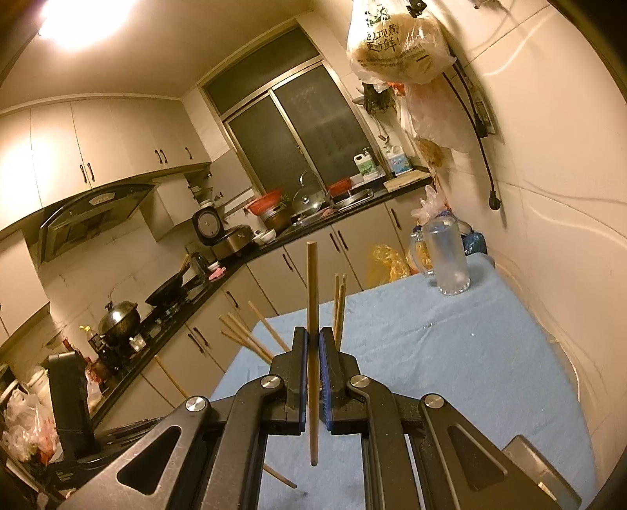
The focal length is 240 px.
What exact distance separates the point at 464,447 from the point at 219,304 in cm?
150.2

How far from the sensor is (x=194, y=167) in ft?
5.99

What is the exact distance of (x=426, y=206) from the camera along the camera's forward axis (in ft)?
3.57

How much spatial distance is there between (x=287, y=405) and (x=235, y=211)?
2.32m

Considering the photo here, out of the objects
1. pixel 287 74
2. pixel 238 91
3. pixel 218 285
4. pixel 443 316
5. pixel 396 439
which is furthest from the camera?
pixel 238 91

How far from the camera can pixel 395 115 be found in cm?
122.1

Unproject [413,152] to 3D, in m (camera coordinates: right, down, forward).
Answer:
(0.668, -0.759, 1.306)

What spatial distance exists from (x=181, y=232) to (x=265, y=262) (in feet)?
2.85

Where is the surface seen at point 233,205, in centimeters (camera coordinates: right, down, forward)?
(-72.4, -63.0, 216.9)

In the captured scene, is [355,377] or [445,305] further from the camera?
[445,305]

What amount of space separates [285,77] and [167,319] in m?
2.11

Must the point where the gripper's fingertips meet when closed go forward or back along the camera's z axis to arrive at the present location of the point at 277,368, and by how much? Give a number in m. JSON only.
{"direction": "back", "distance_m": 0.038}

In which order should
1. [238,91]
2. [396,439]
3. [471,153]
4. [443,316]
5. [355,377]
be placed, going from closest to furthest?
1. [396,439]
2. [355,377]
3. [443,316]
4. [471,153]
5. [238,91]

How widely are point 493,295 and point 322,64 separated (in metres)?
2.15

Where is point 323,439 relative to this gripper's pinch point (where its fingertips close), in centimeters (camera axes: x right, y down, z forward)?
(2.2, 21.9, 17.3)

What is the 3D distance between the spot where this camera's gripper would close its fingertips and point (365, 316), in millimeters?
441

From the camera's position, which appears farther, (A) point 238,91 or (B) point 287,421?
(A) point 238,91

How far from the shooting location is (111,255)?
4.093ft

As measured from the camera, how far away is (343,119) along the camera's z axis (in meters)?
1.73

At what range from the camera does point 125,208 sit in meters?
1.21

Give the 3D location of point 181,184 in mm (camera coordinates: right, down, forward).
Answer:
(-1045, -708, 1681)

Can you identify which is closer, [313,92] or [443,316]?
[443,316]

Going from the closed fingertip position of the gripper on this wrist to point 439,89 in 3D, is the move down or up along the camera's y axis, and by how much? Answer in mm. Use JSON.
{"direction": "up", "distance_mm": 510}

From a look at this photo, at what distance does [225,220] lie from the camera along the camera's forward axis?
7.397 ft

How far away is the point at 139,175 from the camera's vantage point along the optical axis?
1227 millimetres

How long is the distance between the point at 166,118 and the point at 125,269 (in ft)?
4.43

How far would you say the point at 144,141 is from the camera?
4.197ft
